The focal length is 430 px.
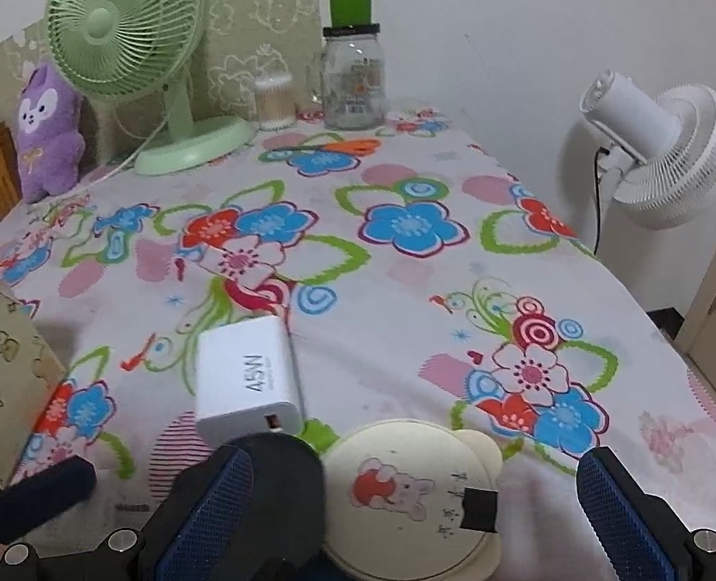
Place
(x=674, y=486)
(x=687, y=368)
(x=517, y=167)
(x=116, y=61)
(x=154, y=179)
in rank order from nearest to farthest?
(x=674, y=486)
(x=687, y=368)
(x=116, y=61)
(x=154, y=179)
(x=517, y=167)

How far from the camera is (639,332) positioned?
8.31 inches

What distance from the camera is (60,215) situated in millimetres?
435

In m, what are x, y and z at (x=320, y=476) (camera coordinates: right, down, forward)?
(-0.015, 0.068, 0.145)

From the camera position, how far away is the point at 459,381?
197mm

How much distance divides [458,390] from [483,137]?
62.2 centimetres

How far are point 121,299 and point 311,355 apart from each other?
165 millimetres

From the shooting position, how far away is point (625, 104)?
19.67 inches

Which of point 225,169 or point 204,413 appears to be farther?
point 225,169

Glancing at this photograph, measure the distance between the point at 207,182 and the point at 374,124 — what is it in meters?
0.225

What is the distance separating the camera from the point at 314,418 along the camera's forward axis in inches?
7.44

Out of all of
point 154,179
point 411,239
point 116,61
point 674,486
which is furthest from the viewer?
point 154,179

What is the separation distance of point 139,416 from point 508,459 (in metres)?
0.182

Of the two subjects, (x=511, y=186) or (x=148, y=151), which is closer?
(x=511, y=186)

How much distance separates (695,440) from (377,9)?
0.657 metres

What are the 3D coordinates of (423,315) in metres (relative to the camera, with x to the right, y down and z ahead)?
(0.037, 0.014, 0.236)

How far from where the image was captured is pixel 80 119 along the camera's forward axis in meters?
0.545

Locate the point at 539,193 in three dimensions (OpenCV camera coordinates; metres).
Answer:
(0.356, -0.201, 0.777)

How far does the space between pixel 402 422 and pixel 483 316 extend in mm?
88

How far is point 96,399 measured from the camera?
0.207 m

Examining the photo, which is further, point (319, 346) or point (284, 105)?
point (284, 105)

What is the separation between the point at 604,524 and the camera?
79 mm

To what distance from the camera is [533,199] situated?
346 mm
